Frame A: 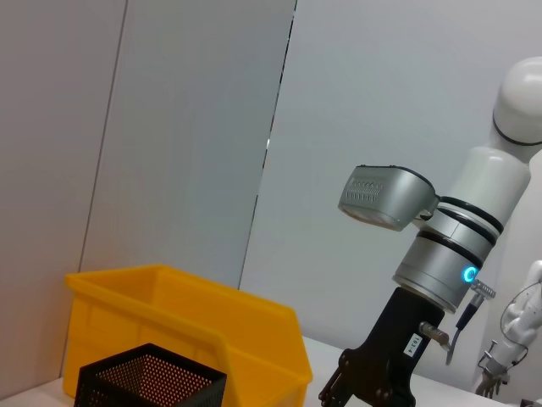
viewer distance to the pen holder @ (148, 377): 39.2 cm.
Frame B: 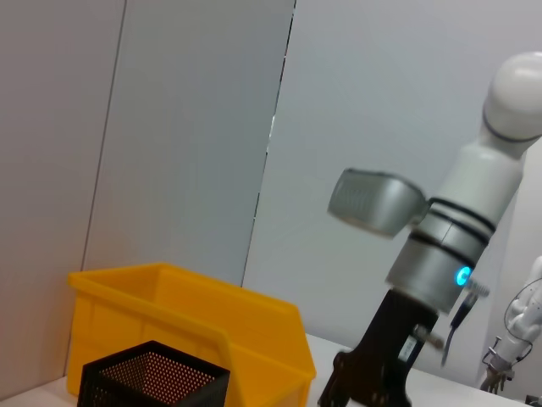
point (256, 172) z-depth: 86.7 cm.
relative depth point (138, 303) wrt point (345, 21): -39.2 cm.
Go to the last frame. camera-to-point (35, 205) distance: 46.2 cm.
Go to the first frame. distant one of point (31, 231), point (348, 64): Point (348, 64).
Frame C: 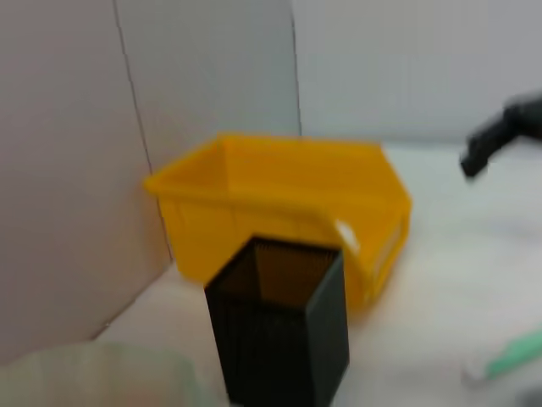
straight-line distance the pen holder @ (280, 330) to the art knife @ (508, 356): 18.2 cm.
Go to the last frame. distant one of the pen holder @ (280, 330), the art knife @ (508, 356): The art knife.
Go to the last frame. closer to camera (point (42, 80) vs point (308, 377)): Point (308, 377).
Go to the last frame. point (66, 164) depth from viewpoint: 41.6 cm.
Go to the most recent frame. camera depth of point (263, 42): 71.9 cm.
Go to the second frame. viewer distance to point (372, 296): 83.5 cm.
